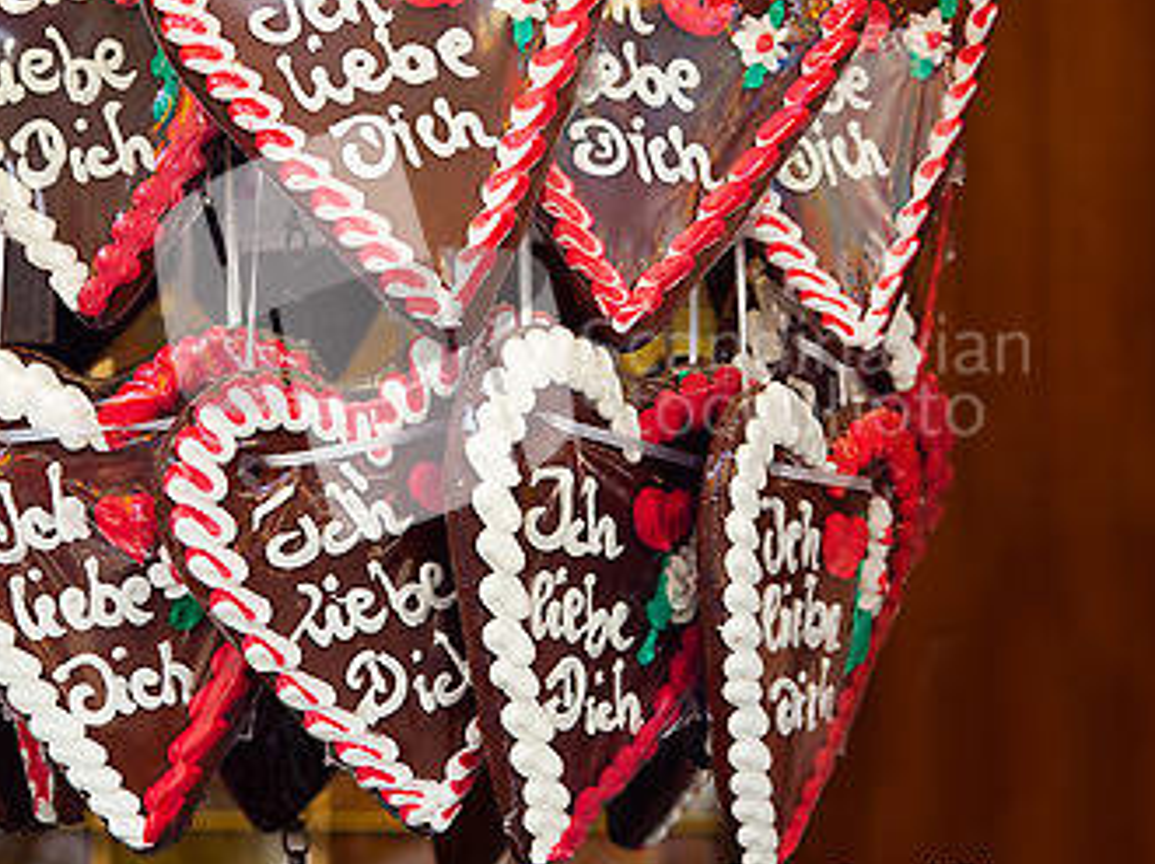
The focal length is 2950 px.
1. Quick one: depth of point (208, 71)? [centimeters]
~84.2 cm.
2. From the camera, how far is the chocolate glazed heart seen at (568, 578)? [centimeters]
~89.2 cm.
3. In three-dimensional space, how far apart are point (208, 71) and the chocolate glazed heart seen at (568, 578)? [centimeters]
~18.8 cm.
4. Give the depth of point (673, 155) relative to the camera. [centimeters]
~91.4 cm.
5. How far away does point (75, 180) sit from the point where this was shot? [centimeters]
~89.3 cm.
